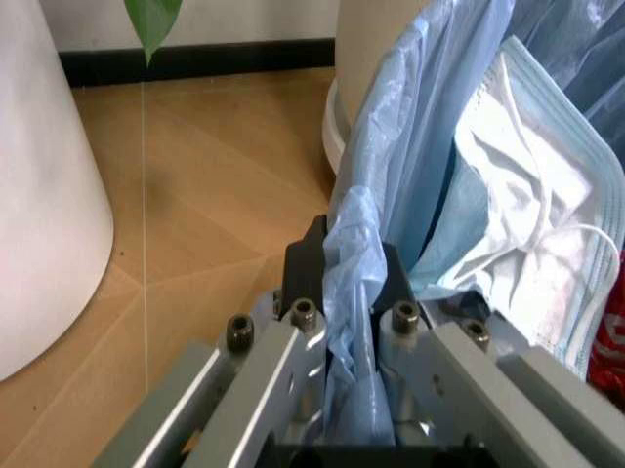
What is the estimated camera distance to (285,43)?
81.1 cm

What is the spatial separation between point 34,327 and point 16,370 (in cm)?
5.0

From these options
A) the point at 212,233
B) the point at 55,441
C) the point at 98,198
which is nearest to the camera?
the point at 55,441

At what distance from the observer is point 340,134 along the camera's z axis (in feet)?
1.914

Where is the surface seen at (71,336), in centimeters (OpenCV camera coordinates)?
(-33.2, 10.6, 43.6)

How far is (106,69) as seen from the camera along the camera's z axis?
703 millimetres

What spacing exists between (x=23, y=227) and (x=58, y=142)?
0.081 m

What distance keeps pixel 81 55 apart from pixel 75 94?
65 mm

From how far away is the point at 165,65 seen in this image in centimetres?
74.1

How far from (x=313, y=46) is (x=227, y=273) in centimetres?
55.2

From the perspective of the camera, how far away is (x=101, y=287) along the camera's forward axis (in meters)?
0.480

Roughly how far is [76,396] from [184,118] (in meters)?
0.459

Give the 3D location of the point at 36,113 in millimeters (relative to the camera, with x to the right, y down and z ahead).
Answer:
(-288, -96, 331)

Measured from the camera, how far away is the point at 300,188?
2.117 ft

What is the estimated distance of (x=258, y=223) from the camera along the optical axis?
0.585m

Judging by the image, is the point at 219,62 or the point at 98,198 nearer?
the point at 98,198

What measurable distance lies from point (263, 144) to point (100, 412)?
0.464 metres

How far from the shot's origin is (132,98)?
0.706 meters

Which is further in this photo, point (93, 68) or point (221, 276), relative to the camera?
point (93, 68)

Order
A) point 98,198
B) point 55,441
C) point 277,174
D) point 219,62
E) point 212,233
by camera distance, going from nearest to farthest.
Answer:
point 55,441
point 98,198
point 212,233
point 277,174
point 219,62

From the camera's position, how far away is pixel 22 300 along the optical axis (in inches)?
14.33

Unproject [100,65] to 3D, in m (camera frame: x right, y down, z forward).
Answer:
(-0.465, -0.281, 0.694)

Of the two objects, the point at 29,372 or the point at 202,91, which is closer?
the point at 29,372
